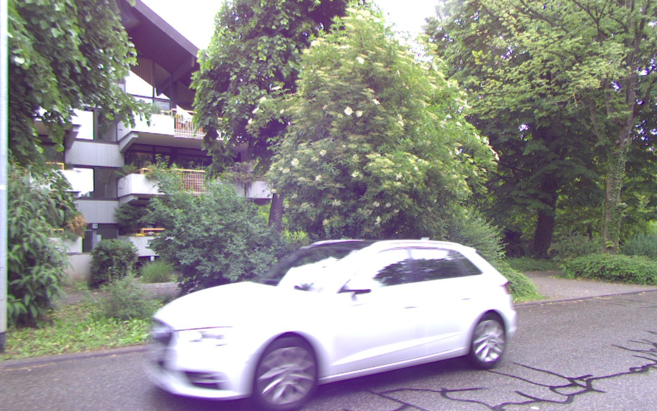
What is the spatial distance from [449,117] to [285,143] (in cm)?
319

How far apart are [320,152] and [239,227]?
7.04ft

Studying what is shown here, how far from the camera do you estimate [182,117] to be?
22309mm

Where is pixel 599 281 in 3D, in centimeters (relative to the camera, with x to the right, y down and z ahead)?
(843, 228, 1511)

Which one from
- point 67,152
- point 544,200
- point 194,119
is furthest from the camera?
point 544,200

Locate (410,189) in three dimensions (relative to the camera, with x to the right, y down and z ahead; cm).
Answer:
(150, -28, 875)

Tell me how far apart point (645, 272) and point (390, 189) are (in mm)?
12600

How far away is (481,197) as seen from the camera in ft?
100

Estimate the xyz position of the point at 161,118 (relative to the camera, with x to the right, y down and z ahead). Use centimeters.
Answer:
(-784, -393, 2126)

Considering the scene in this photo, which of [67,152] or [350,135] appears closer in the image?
[350,135]

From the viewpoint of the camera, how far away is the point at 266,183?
379 inches

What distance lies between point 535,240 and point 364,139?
17761mm

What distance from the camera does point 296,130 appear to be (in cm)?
1039

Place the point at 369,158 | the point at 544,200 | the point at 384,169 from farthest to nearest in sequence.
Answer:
the point at 544,200
the point at 369,158
the point at 384,169

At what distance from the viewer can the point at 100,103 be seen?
11.8 m

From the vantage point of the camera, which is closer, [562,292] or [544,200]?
[562,292]

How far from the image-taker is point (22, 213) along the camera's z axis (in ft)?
21.6

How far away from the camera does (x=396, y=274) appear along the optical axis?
4721mm

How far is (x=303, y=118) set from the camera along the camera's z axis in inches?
385

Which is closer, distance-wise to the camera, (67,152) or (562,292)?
(562,292)

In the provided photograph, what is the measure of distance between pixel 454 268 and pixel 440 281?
0.33 m

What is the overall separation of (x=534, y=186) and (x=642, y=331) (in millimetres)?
13880

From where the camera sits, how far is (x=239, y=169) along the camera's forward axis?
23355mm
